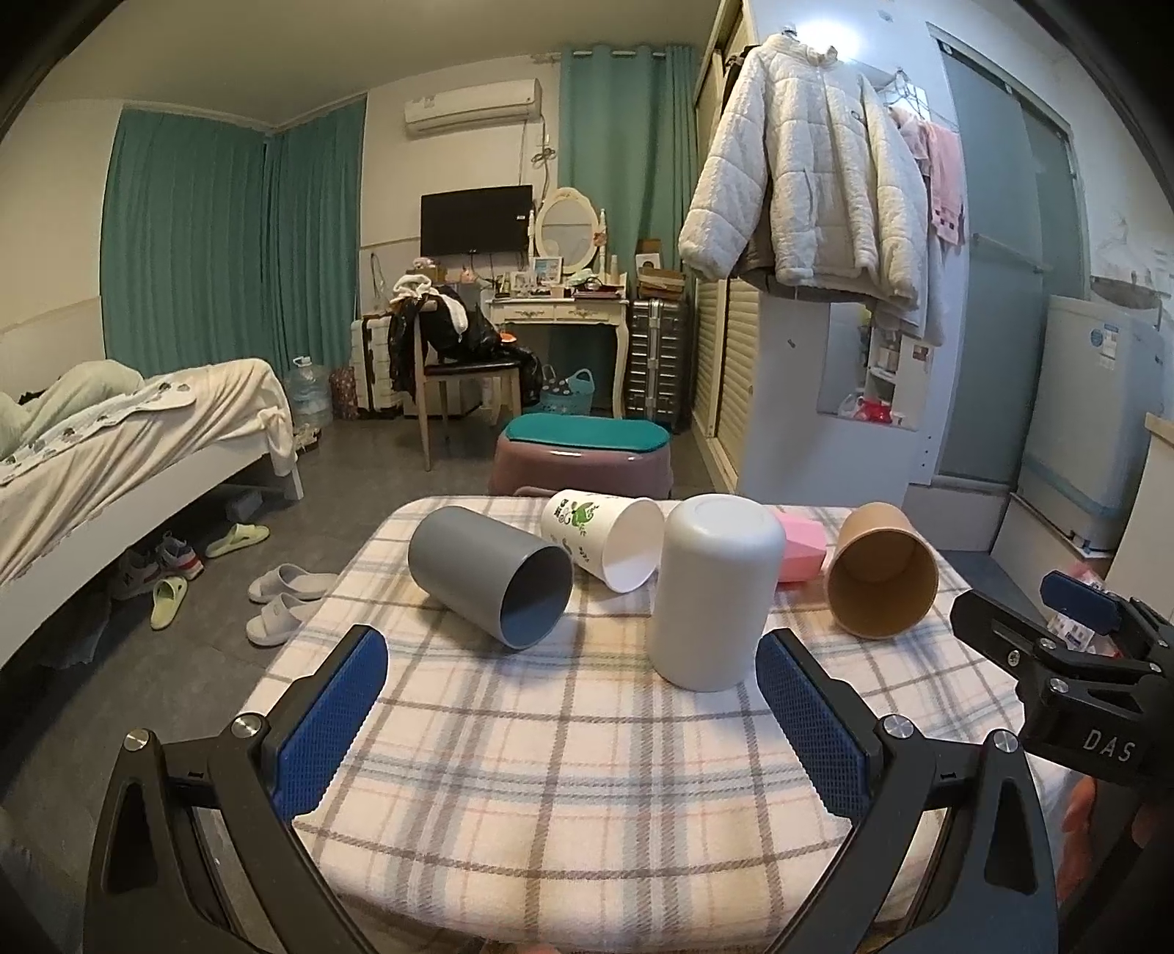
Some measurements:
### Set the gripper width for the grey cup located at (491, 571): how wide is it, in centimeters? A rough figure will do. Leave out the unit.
7

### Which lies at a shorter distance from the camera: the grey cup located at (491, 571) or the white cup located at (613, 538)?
grey cup

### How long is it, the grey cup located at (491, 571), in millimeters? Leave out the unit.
115

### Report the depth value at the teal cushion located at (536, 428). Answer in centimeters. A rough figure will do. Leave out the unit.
85

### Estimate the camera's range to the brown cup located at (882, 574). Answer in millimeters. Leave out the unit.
313

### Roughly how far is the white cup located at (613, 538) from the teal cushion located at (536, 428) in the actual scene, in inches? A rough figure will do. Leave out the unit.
23

